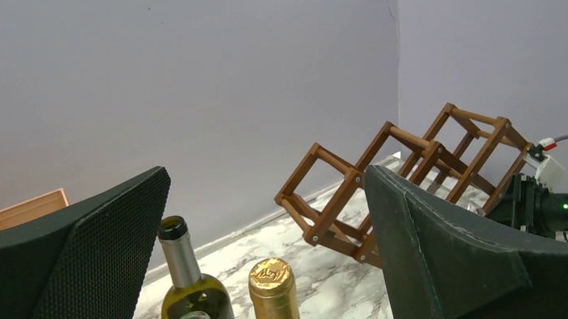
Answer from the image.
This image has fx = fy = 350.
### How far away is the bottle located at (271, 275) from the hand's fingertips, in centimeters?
I'd put it at 9cm.

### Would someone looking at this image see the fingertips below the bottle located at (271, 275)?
No.

